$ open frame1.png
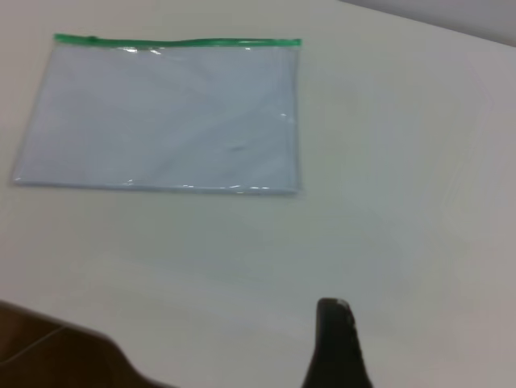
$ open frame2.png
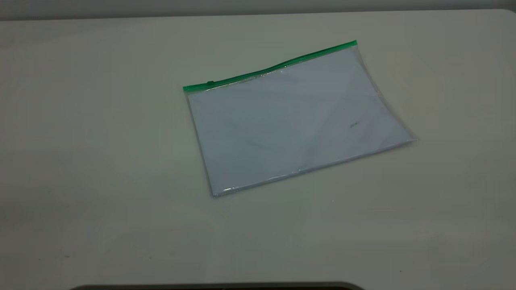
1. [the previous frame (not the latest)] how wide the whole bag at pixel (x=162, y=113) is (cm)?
Approximately 31.2 cm
